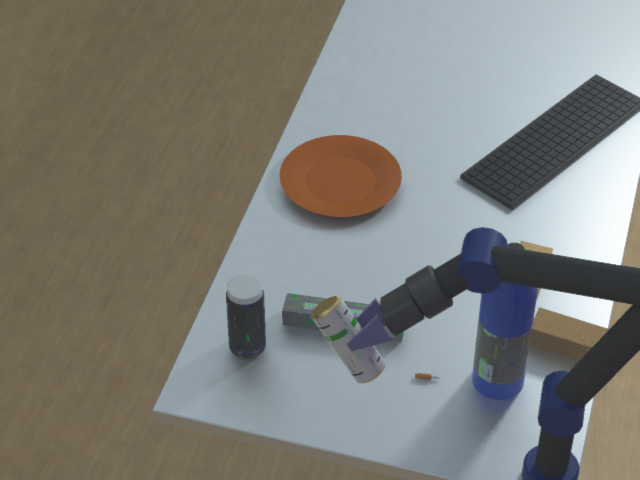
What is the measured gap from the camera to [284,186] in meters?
2.863

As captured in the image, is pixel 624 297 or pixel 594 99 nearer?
pixel 624 297

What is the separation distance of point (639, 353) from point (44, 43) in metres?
2.106

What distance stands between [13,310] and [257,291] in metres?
1.585

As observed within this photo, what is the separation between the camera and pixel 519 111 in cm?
305.2

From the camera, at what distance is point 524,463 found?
7.808 feet

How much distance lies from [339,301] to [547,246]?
2.174 ft

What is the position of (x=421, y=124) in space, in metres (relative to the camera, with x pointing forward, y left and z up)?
(3.022, -0.203, 0.232)

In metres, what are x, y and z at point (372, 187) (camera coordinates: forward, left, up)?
(2.882, -0.100, 0.100)

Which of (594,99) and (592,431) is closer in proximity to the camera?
(594,99)

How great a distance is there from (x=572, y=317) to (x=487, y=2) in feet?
3.225

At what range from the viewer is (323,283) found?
8.877 ft

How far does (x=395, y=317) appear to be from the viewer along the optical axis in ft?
7.280

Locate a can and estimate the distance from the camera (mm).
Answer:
(341, 334), 2244 mm

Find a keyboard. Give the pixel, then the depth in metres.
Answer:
(552, 142), 2.958 metres

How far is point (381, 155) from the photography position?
2932mm

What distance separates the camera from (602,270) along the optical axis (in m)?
2.101

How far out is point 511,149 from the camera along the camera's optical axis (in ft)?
9.669

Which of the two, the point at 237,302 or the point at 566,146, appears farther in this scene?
the point at 566,146
